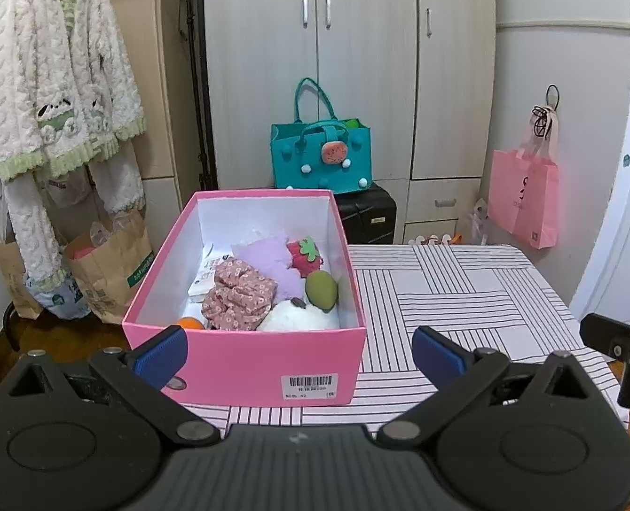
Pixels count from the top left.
* **the surface at (220, 10) distance to camera:** 33.2 inches
* **the surface at (459, 243) distance from lens:** 54.6 inches
* **viewer distance to the pink box at (245, 370):** 11.2 inches
* **the striped table at (457, 295) or the surface at (243, 71) farther away:** the surface at (243, 71)
